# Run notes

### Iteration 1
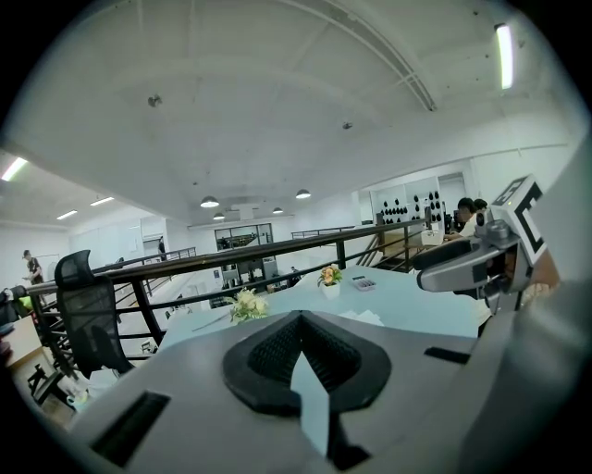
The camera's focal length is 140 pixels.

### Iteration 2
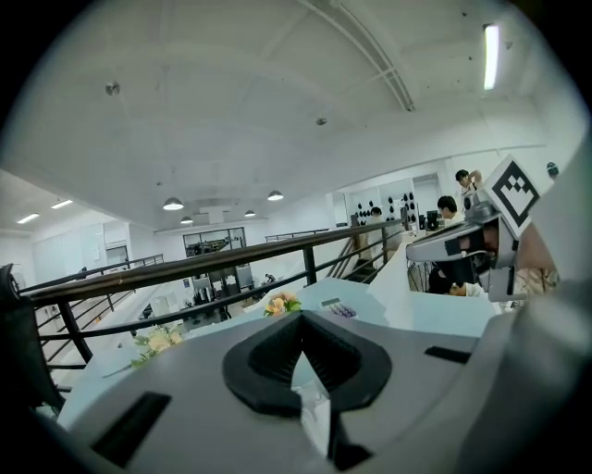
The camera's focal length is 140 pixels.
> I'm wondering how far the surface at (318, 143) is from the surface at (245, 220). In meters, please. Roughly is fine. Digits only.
4.0
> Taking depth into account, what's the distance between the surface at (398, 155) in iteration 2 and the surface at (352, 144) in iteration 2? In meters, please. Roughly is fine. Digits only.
1.2
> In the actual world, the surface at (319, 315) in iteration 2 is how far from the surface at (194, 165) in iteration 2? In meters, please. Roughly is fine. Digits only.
4.5
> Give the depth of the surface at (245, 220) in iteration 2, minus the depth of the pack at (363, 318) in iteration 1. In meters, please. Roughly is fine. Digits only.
5.3
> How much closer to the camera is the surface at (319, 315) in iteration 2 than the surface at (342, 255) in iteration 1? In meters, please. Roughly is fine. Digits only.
1.0
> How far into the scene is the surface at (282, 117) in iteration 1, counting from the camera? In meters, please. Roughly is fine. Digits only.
2.3
